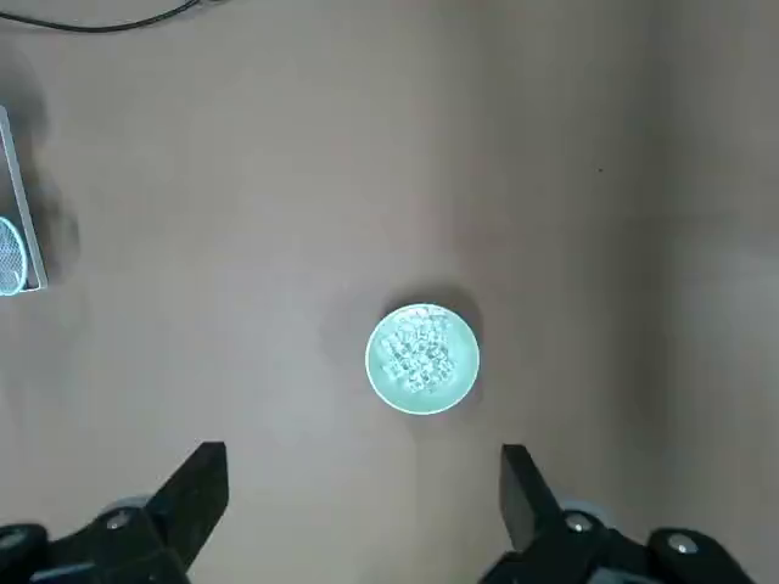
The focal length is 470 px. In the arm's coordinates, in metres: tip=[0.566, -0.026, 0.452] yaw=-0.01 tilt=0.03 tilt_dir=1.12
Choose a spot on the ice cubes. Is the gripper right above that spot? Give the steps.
Ice cubes: pixel (418, 348)
Going straight down, the gripper lands at: (387, 302)
Offset right in the image ≈ 0.040 m
Offset up in the image ≈ -0.057 m
Image right, in the arm's axes = (cos(yaw), sin(yaw)) = (cos(-0.01), sin(-0.01)) = (1.000, -0.010)
Image up, in the arm's axes = (-sin(yaw), cos(yaw)) = (0.010, 1.000)
Move = offset right * image right + offset up * image up = 0.040 * (1.000, -0.010) + (-0.057) * (0.010, 1.000) = (0.039, -0.057) m
New position = tip + move = (0.566, -0.026) + (0.039, -0.057) = (0.605, -0.083) m
Length of the move = sqrt(0.039^2 + (-0.057)^2) = 0.069 m
Lined up (within 0.02 m)? 0.069 >= 0.02, so no
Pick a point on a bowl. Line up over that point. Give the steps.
Bowl: pixel (422, 380)
Going straight down, the gripper lands at: (387, 302)
Offset right in the image ≈ 0.045 m
Offset up in the image ≈ -0.097 m
Image right, in the arm's axes = (cos(yaw), sin(yaw)) = (cos(-0.01), sin(-0.01)) = (1.000, -0.010)
Image up, in the arm's axes = (-sin(yaw), cos(yaw)) = (0.010, 1.000)
Move = offset right * image right + offset up * image up = 0.045 * (1.000, -0.010) + (-0.097) * (0.010, 1.000) = (0.044, -0.097) m
New position = tip + move = (0.566, -0.026) + (0.044, -0.097) = (0.610, -0.123) m
Length of the move = sqrt(0.044^2 + (-0.097)^2) = 0.107 m
Lined up before the move (within 0.02 m)? 0.107 >= 0.02, so no
